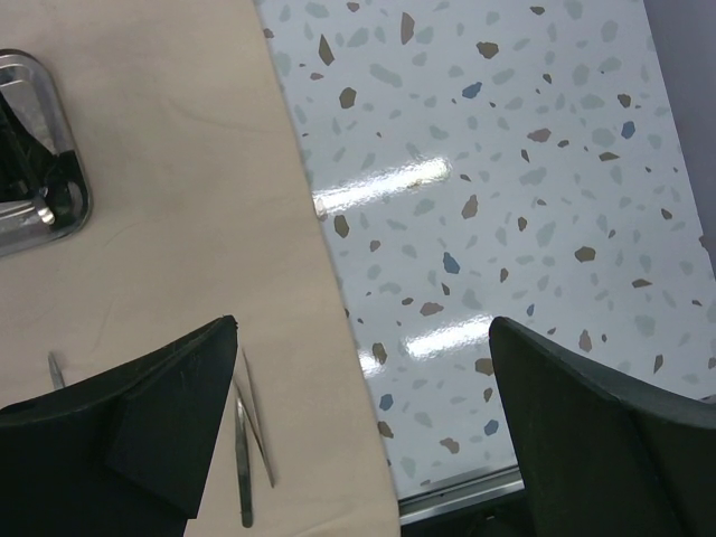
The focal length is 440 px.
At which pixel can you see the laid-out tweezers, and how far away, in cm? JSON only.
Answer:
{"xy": [262, 444], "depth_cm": 39.5}

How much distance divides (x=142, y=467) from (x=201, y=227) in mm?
324

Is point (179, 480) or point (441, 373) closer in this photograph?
point (179, 480)

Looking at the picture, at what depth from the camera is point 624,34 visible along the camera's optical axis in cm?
38.5

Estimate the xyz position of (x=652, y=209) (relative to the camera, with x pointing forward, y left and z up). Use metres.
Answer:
(0.394, -0.259, 0.059)

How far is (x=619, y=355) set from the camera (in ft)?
1.316

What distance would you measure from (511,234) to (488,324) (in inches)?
3.31

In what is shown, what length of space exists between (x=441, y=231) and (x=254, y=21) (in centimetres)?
24.3

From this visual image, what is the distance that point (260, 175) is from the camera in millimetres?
384

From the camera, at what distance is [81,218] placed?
37.9cm

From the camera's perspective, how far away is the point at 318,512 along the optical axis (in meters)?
0.399

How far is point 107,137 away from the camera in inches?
14.90

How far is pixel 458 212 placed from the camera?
1.285 ft

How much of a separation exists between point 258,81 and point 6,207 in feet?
0.806

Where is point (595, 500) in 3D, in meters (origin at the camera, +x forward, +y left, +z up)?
(0.082, -0.043, -0.042)

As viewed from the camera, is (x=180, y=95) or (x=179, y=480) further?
(x=180, y=95)

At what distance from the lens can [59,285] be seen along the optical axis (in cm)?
38.4
